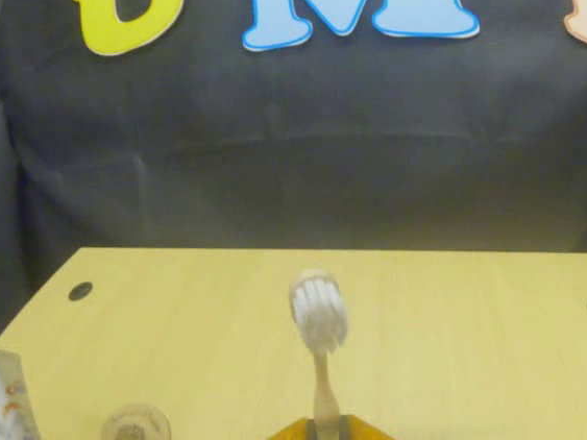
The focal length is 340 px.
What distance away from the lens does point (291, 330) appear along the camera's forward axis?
1.293ft

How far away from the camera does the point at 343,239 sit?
566 millimetres

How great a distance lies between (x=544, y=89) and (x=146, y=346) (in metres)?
0.697

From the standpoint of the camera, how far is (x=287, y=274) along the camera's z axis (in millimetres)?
502

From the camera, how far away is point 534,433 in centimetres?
19.4

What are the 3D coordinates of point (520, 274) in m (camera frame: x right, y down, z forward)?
(0.335, 0.081, 0.407)

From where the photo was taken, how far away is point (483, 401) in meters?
0.248

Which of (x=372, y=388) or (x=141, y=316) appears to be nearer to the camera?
(x=372, y=388)

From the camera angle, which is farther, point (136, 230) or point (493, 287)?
point (136, 230)

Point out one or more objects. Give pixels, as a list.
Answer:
- stiff toothbrush [320, 319]

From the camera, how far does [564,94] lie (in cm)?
33.6

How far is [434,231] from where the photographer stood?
0.505 metres

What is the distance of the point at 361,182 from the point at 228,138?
0.242 meters

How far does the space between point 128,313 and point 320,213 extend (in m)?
0.364

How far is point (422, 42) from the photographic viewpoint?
392 millimetres

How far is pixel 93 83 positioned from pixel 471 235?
0.815 metres

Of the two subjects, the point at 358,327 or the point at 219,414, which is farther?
the point at 358,327

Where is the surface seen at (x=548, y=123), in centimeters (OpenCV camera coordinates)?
(36.3, -17.9, 36.7)
